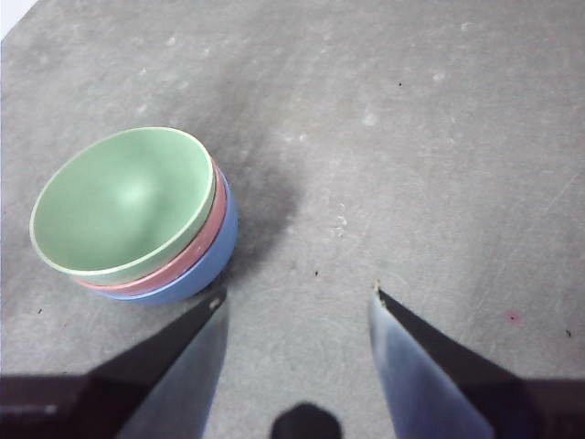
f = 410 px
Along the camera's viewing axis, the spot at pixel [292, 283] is 37.6 cm out.
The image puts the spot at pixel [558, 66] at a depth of 41.6 cm.
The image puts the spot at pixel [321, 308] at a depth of 35.6 cm.
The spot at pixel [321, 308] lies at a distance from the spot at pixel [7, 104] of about 64.8 cm.
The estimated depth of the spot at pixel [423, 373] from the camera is 8.4 cm.
